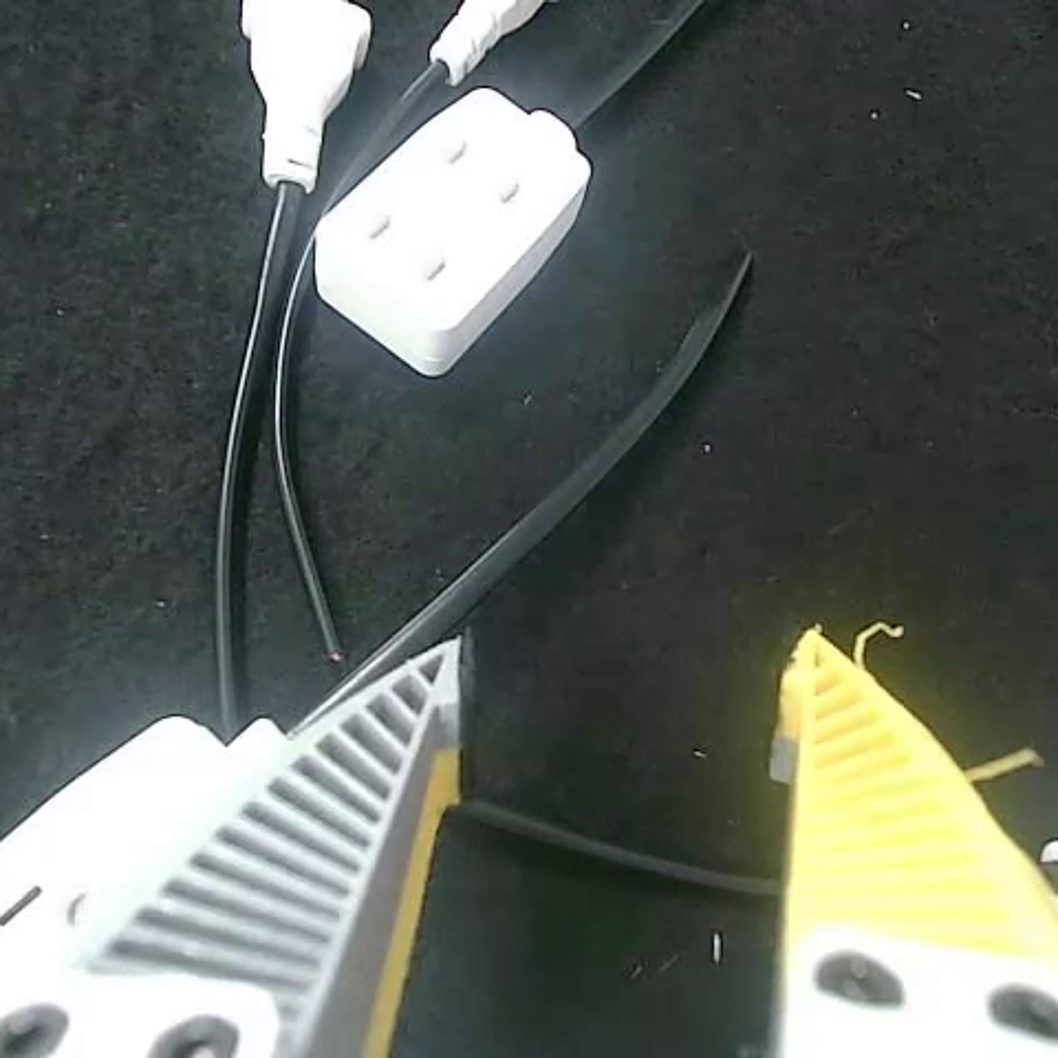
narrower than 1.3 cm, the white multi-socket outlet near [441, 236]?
No
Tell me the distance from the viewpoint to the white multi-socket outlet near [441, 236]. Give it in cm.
17.0 cm
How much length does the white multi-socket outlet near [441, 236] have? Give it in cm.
5.4 cm
